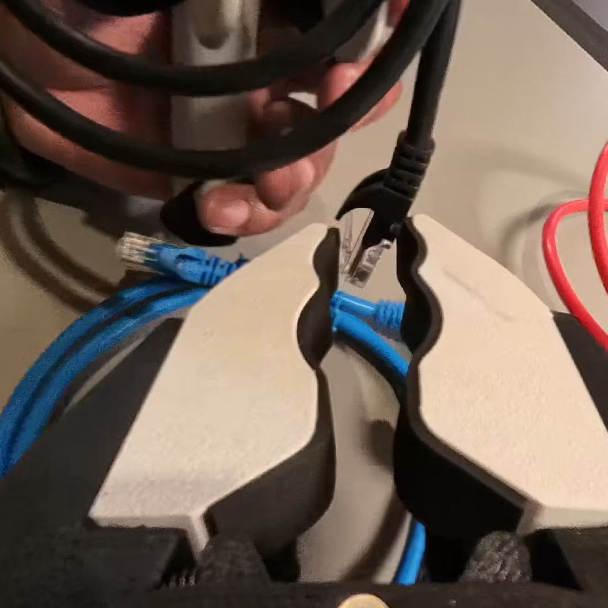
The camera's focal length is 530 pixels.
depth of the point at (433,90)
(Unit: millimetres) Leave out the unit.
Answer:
113
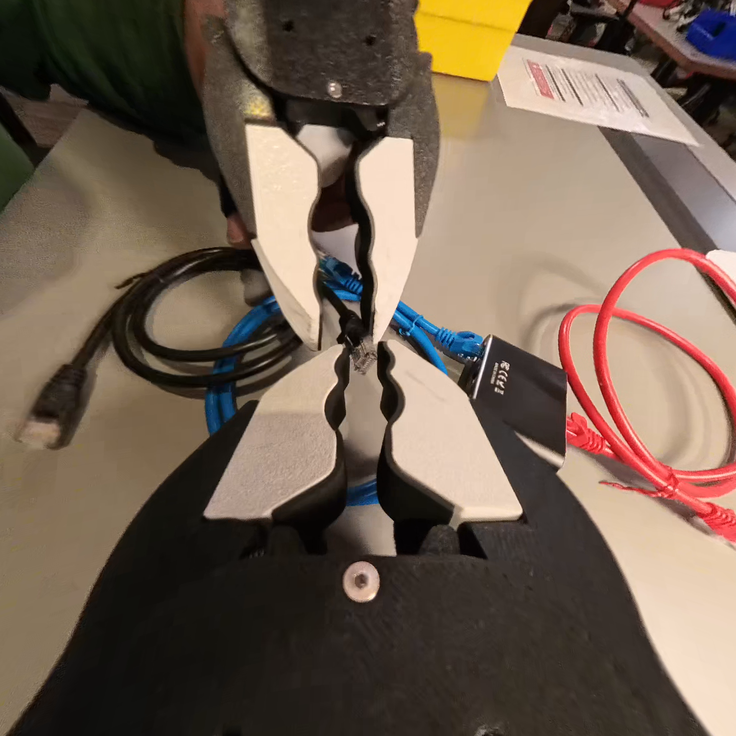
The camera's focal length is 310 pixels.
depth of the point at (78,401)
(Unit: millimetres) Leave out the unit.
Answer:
157
